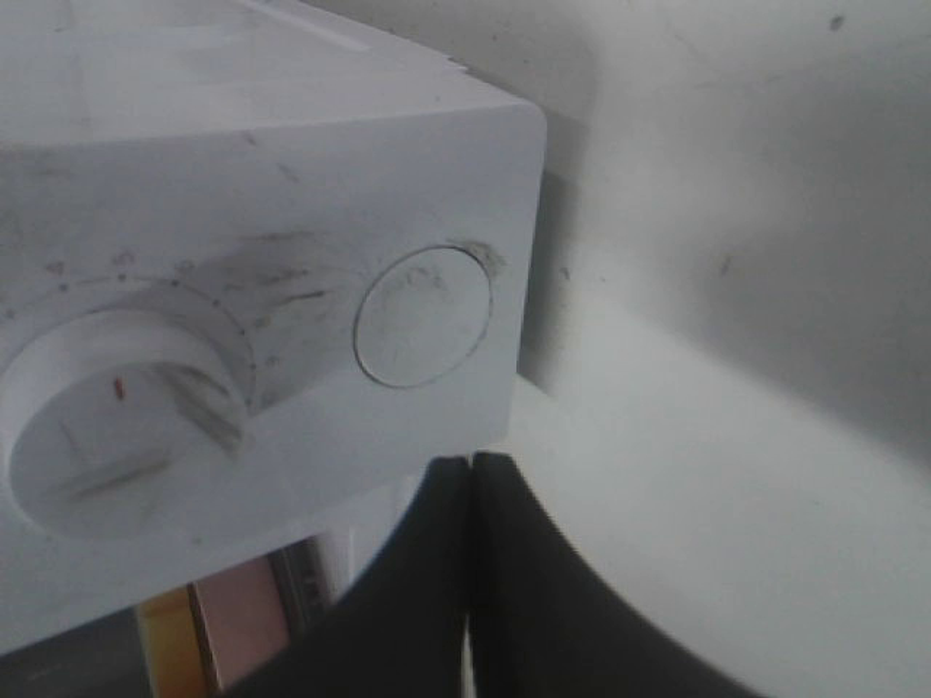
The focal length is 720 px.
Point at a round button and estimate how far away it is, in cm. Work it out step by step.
Position in the image: (424, 314)
Opposite edges: (367, 374), (478, 263)
Apparent size = sqrt((478 - 367)^2 + (374 - 263)^2) = 157 px
Real size ≈ 3.4 cm
Depth = focal length * real size / apparent size = 720 * 3.4 / 157 = 15.6 cm
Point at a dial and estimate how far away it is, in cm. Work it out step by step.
Position in the image: (109, 422)
Opposite edges: (116, 310), (129, 533)
Apparent size = sqrt((129 - 116)^2 + (533 - 310)^2) = 223 px
Real size ≈ 3.8 cm
Depth = focal length * real size / apparent size = 720 * 3.8 / 223 = 12.3 cm
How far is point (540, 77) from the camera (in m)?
0.178
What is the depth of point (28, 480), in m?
0.110
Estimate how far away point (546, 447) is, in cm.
21.0
